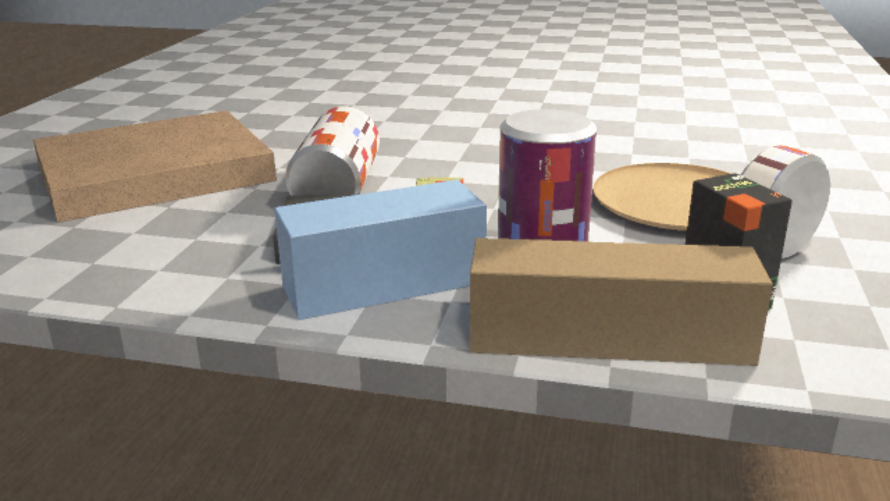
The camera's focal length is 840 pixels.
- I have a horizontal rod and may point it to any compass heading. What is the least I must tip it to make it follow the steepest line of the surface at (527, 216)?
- approx. 90°
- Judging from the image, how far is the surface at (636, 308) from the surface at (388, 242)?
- approx. 17.4 cm
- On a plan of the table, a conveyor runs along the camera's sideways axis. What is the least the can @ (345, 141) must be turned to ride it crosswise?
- approx. 4°
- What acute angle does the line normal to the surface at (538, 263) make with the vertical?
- approx. 0°
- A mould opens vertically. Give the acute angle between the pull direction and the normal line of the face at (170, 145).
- approx. 0°
